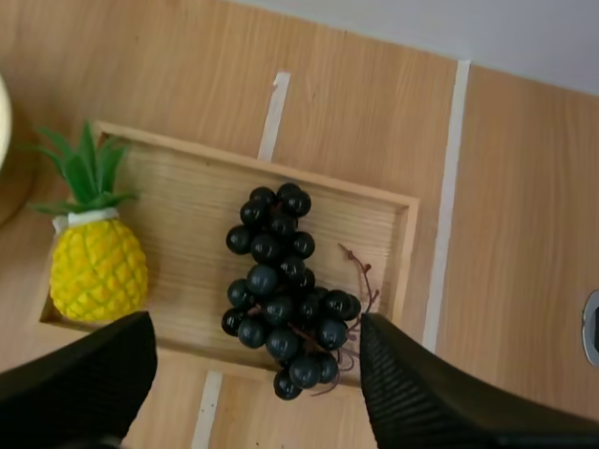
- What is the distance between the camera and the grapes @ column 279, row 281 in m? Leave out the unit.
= 0.251
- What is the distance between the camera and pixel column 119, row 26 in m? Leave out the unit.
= 0.322
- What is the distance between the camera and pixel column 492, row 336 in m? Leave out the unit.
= 0.315
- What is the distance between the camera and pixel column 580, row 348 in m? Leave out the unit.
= 0.322
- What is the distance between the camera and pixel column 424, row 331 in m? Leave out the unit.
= 0.309
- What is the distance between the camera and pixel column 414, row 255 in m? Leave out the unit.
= 0.318
